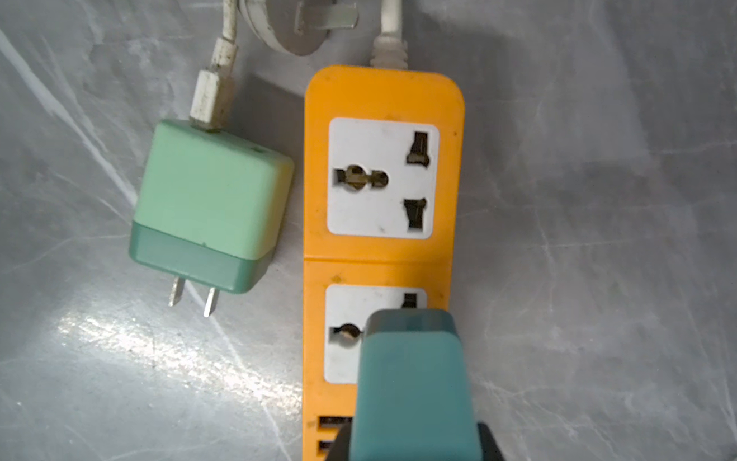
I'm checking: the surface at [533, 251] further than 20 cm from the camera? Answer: No
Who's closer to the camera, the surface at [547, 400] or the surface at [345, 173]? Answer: surface at [345, 173]
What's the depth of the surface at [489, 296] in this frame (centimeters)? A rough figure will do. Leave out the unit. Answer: 16
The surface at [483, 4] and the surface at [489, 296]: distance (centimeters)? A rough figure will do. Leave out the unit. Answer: 11
